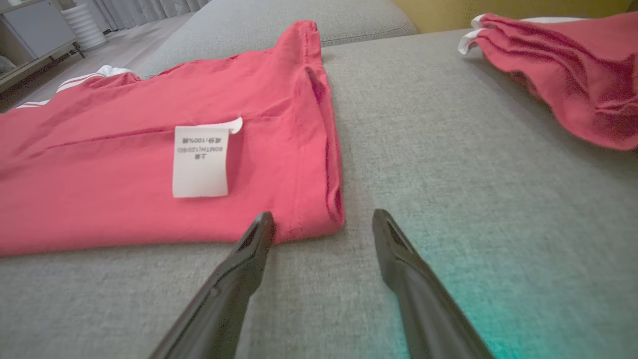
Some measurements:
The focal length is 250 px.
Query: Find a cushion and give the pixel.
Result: (473, 175)
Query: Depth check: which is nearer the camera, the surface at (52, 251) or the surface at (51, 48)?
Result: the surface at (52, 251)
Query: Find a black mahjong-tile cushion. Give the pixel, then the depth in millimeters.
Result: not in the image
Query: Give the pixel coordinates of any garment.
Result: (100, 199)
